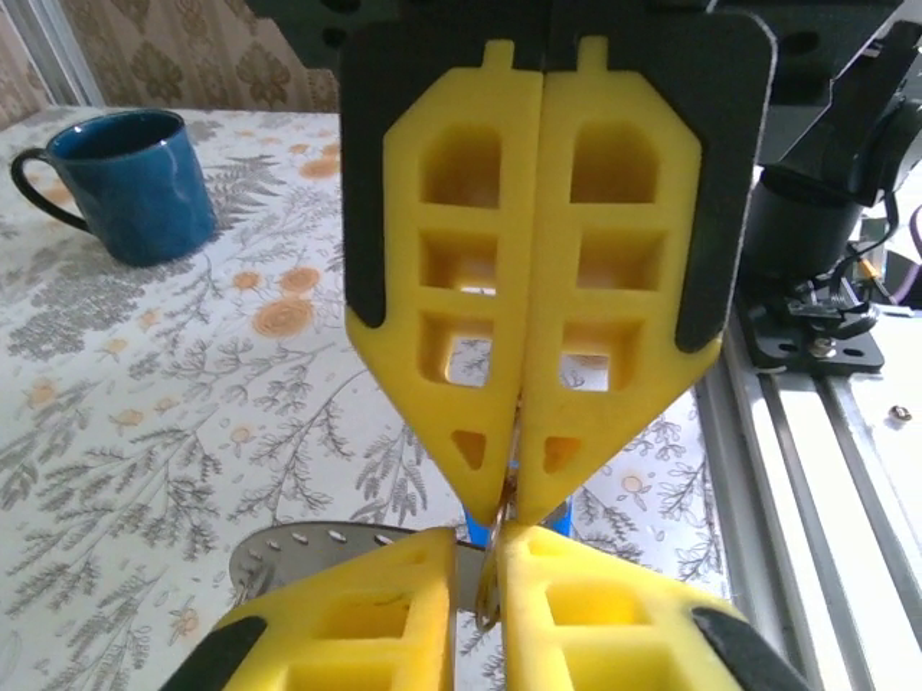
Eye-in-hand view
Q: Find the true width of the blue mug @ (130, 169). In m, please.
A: 0.115 m
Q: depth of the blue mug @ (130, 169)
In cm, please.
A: Depth: 36.0 cm.
